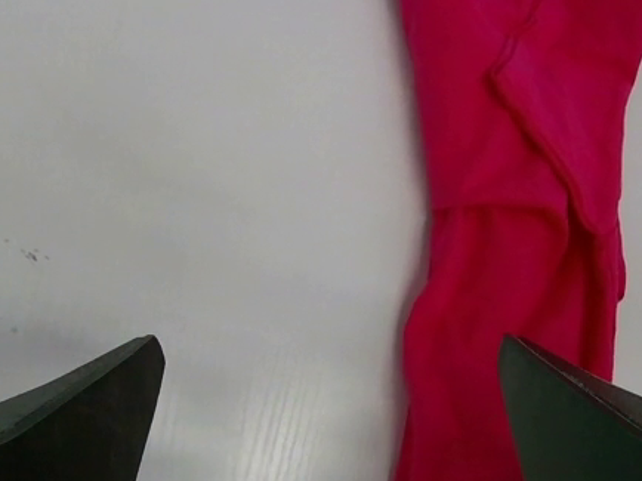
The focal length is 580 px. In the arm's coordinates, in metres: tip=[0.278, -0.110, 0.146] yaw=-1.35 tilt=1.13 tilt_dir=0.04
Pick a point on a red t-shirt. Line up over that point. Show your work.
Red t-shirt: pixel (527, 54)
Going straight down, the gripper lands at: (229, 374)
Offset right in the image: about 0.168 m
Offset up in the image: about 0.190 m
Image right, in the arm's axes = (cos(yaw), sin(yaw)) = (cos(-1.35), sin(-1.35)) = (0.219, -0.976)
Image up, in the arm's axes = (-sin(yaw), cos(yaw)) = (0.976, 0.219)
Move = offset right * image right + offset up * image up = 0.168 * (0.219, -0.976) + 0.190 * (0.976, 0.219) = (0.222, -0.122) m
New position = tip + move = (0.278, -0.110) + (0.222, -0.122) = (0.500, -0.232) m
Distance to move = sqrt(0.222^2 + (-0.122)^2) = 0.253 m
Lined up before moving (within 0.02 m)? 0.253 >= 0.02, so no
